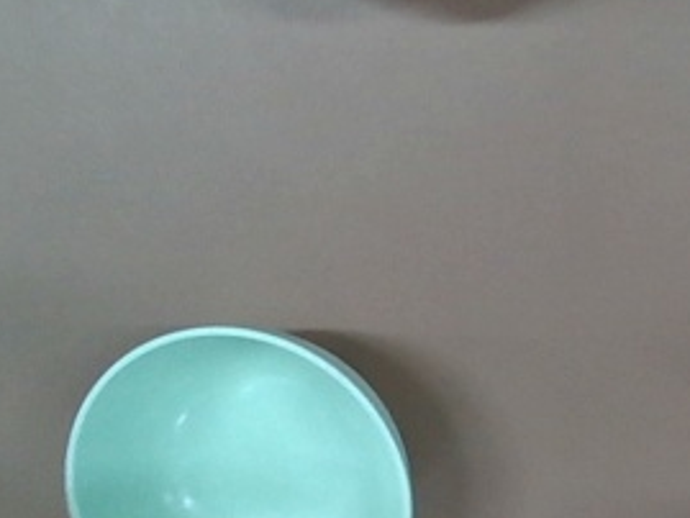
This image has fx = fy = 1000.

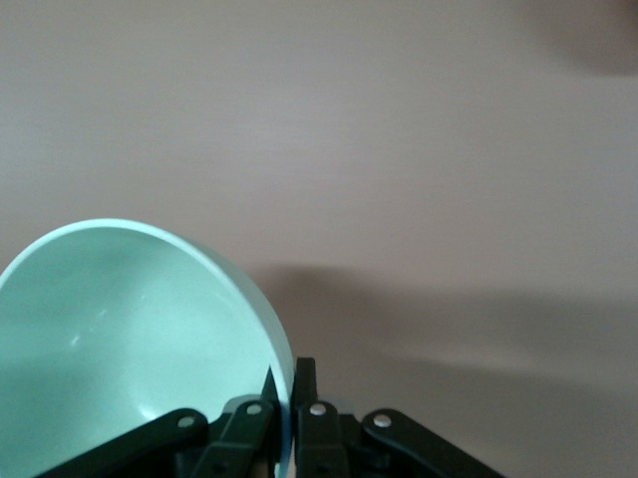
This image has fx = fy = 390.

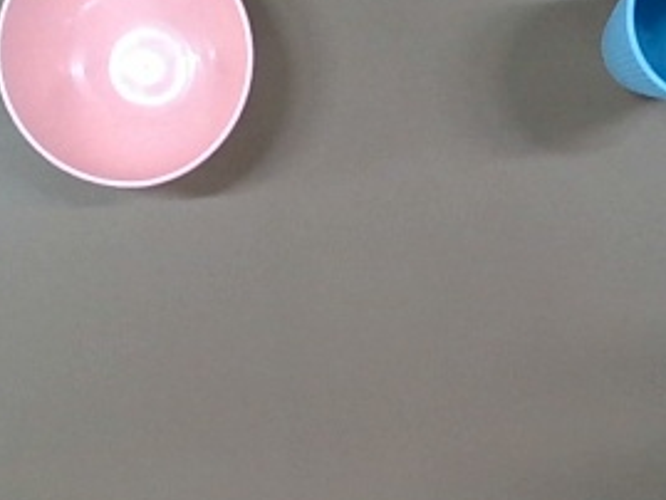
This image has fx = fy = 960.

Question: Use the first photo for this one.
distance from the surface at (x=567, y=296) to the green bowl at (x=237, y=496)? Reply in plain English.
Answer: 6.5 inches or so.

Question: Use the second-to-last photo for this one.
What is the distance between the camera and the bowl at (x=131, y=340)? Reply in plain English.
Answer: 7.1 inches.

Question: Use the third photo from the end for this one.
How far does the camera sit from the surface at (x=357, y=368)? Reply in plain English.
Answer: The camera is 16.5 inches from the surface at (x=357, y=368).

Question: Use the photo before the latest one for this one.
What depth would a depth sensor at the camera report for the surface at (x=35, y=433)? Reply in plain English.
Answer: It's 6.2 inches away.

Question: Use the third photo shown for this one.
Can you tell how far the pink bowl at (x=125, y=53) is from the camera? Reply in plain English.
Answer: Close to 21.5 inches.

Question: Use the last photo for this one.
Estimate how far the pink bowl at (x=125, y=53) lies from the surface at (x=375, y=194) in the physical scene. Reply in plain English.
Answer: It comes to 6.4 inches.

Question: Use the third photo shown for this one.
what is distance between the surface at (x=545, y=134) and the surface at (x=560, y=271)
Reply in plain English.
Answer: 3.1 inches

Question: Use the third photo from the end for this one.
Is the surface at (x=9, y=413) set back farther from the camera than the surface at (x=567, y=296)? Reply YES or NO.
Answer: YES

